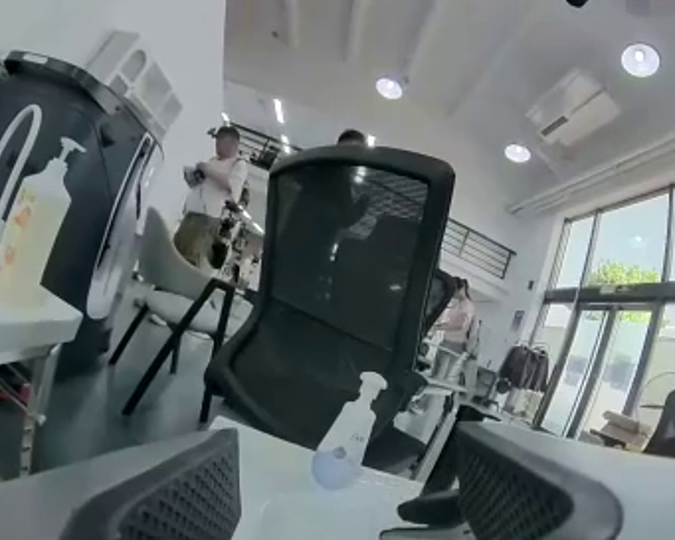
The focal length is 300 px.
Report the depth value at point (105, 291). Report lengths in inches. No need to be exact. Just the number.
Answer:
42
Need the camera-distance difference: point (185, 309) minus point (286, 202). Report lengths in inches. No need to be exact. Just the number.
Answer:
17
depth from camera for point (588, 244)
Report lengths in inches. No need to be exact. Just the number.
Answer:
186
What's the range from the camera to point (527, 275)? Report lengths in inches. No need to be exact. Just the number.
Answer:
231
